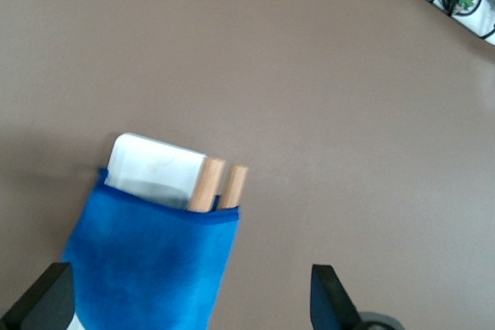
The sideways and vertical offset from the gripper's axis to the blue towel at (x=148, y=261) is 4cm left and 4cm down.
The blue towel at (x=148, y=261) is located 15cm from the end effector's fingertips.
